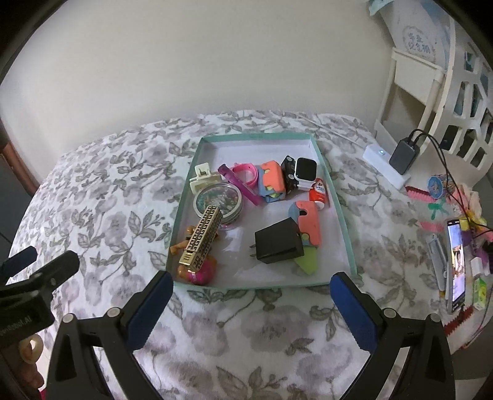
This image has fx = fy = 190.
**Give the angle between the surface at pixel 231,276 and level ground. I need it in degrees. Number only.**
1

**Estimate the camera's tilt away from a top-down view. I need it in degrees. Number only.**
39

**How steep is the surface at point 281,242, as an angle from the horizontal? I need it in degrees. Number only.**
33

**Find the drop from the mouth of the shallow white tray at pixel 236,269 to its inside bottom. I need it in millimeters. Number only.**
22

